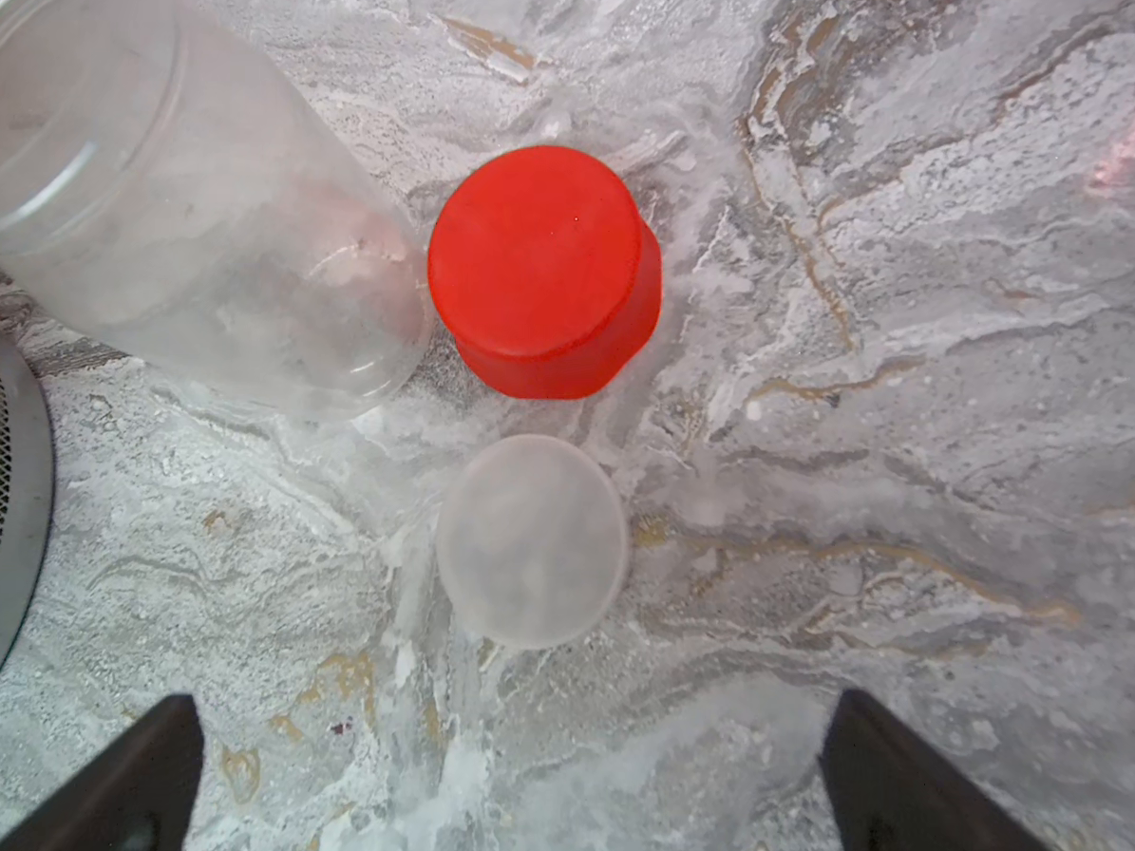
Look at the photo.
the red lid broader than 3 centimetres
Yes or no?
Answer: Yes.
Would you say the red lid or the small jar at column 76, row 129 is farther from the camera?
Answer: The red lid.
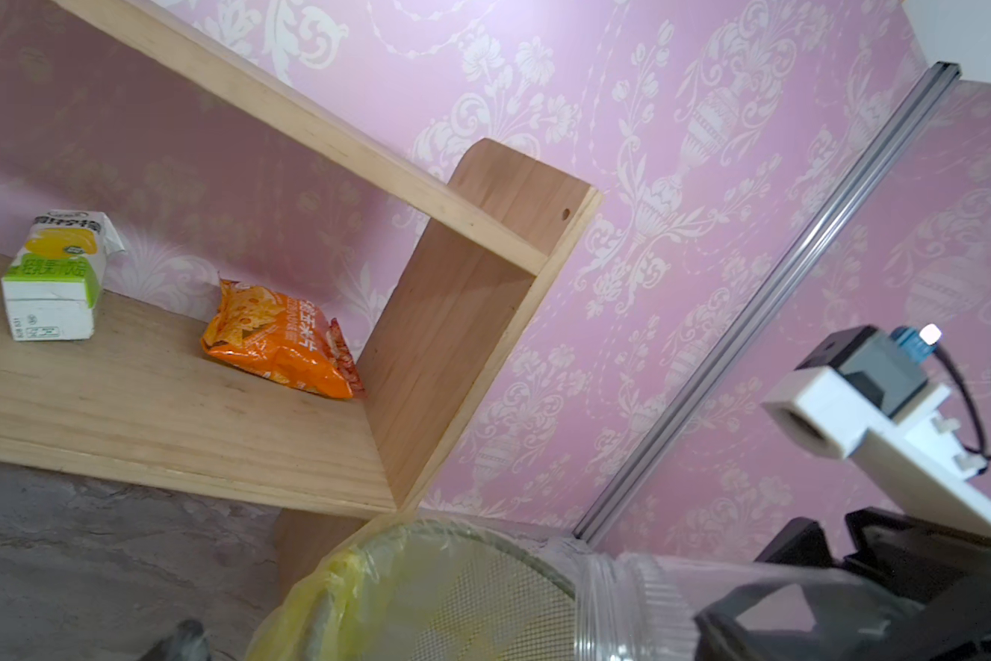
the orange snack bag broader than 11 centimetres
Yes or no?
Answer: No.
